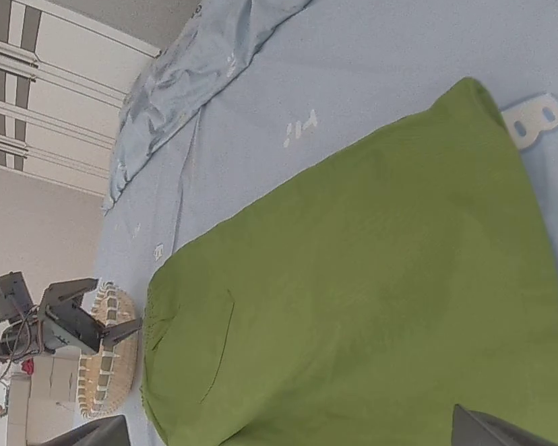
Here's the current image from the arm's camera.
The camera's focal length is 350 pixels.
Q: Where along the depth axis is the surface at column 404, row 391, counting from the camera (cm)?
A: I'd say 18.5cm.
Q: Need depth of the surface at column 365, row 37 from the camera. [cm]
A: Close to 33.0cm.
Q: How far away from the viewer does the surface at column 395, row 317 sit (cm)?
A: Close to 19.3cm.
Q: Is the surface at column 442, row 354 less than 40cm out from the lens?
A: Yes
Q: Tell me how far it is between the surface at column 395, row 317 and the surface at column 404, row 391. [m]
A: I get 0.045m.
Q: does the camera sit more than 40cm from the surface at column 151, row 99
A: Yes
